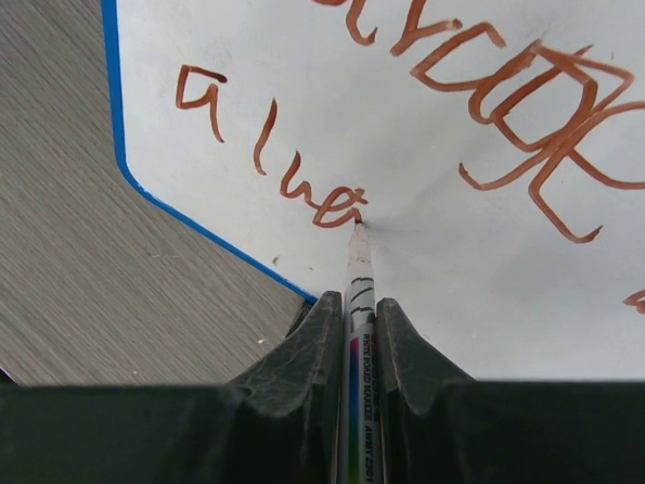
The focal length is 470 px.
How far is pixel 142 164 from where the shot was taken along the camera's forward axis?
0.764ft

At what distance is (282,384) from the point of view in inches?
3.15

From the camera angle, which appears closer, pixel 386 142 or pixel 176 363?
pixel 386 142

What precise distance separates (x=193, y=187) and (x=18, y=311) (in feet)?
0.48

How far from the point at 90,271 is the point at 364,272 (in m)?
0.19

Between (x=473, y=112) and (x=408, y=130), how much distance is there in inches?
0.88

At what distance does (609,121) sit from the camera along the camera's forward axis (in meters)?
0.12

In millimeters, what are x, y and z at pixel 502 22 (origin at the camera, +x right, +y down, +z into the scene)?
(45, -54, 113)

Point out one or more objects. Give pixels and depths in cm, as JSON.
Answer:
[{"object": "marker", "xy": [358, 260], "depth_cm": 16.4}]

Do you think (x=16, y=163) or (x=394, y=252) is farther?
(x=16, y=163)

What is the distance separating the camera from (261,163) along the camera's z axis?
0.633 feet

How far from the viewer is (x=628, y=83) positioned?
0.354 ft

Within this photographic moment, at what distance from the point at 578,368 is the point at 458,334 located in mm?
53

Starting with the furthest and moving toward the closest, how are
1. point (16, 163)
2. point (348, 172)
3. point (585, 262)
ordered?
point (16, 163)
point (348, 172)
point (585, 262)

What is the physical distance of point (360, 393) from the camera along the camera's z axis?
109 mm

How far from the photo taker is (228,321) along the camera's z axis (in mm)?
283

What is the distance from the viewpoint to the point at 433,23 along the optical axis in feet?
0.40

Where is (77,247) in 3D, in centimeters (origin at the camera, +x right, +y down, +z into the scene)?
(-13.9, 0.4, 28.1)
